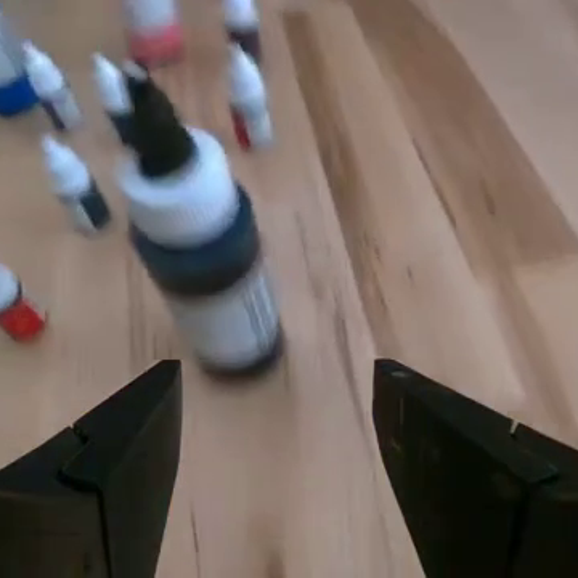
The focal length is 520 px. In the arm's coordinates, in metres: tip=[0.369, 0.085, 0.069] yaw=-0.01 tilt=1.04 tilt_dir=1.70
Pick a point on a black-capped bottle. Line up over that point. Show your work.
Black-capped bottle: pixel (193, 256)
Going straight down, the gripper lands at: (322, 490)
Gap right in the image ≈ -0.020 m
Gap up in the image ≈ 0.035 m
Image right, in the arm's axes = (cos(yaw), sin(yaw)) = (cos(-0.01), sin(-0.01)) = (1.000, -0.010)
Image up, in the arm's axes = (-sin(yaw), cos(yaw)) = (0.010, 1.000)
Move = gap right × image right + gap up × image up = -0.020 × (1.000, -0.010) + 0.035 × (0.010, 1.000) = (-0.020, 0.035) m
Target = tip + move = (0.369, 0.085) + (-0.020, 0.035) = (0.349, 0.120) m
Distance to move = √((-0.020)² + 0.035²) = 0.040 m
Lined up before moving (within 0.02 m)? 0.040 ≥ 0.02, so no
